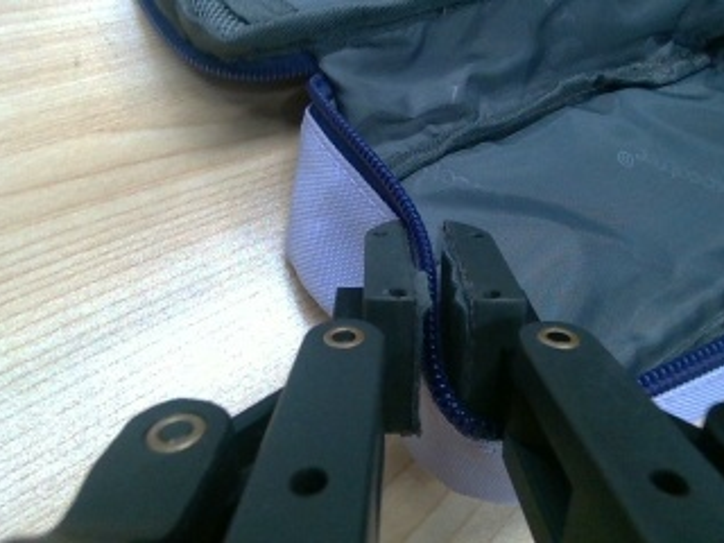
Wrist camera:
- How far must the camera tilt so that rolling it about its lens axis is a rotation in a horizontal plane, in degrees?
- 26°
